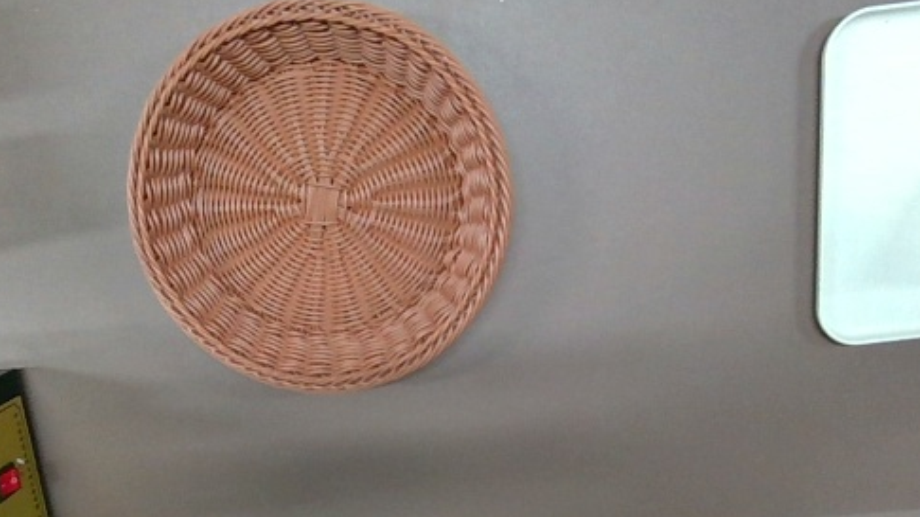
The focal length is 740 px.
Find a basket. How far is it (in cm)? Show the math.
Position in the image: (320, 211)
Endpoints: (129, 194), (510, 194)
Size in pixels = 510 - 129 = 381 px
Actual size ≈ 29.2 cm
Depth = focal length * actual size / size in pixels = 740 * 29.2 / 381 = 56.7 cm
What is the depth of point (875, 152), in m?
0.58
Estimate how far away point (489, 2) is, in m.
0.57
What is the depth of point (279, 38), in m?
0.55
